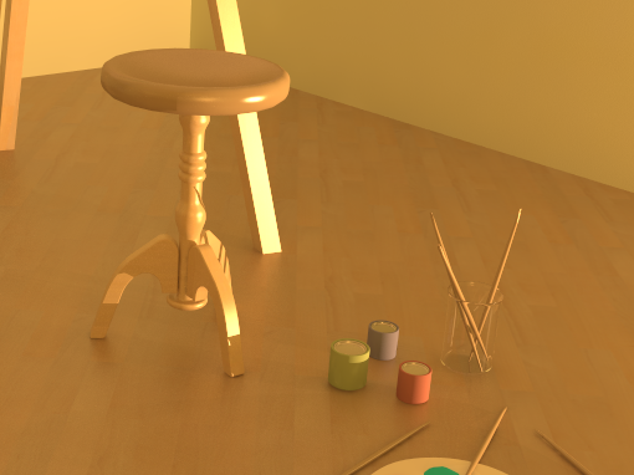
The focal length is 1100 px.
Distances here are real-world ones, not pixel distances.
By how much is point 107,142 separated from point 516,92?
4.27ft

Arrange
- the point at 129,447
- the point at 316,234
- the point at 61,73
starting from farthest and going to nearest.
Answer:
1. the point at 61,73
2. the point at 316,234
3. the point at 129,447

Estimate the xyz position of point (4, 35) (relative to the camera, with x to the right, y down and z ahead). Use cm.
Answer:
(-87, -56, 302)

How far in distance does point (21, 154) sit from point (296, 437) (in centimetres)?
166

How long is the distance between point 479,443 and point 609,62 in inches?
67.3

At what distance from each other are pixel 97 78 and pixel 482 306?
2457 millimetres

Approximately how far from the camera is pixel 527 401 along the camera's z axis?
6.81ft

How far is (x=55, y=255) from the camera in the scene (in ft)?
8.31

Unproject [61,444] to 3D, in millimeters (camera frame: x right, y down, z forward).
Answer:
(-421, 340, 1809)

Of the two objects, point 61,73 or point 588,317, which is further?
point 61,73

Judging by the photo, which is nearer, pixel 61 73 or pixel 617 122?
pixel 617 122

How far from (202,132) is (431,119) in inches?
73.2

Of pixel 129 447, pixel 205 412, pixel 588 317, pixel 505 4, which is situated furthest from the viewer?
pixel 505 4

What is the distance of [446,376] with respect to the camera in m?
2.14

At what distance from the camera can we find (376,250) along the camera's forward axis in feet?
8.93

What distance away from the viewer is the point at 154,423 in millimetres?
1893

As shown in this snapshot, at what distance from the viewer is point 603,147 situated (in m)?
3.35

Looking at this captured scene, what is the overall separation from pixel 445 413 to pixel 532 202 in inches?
50.6

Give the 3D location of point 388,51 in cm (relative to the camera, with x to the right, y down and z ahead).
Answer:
(25, -65, 386)

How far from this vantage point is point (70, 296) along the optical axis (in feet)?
7.66

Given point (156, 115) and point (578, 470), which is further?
point (156, 115)

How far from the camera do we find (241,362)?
6.80ft

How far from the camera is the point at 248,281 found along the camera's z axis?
2483mm
